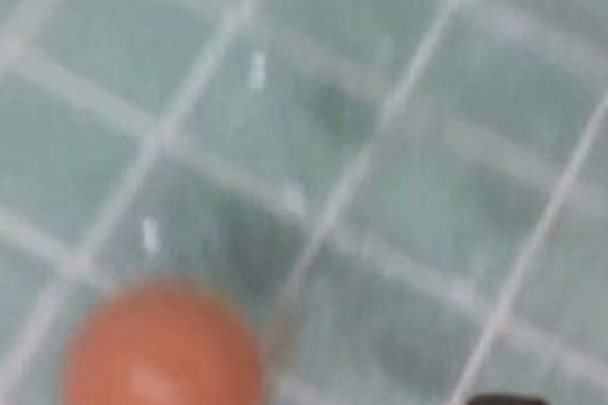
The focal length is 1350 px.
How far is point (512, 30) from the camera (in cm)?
36.1
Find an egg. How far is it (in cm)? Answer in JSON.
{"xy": [163, 379], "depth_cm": 27.5}
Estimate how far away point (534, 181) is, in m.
0.347
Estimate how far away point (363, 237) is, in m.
0.339
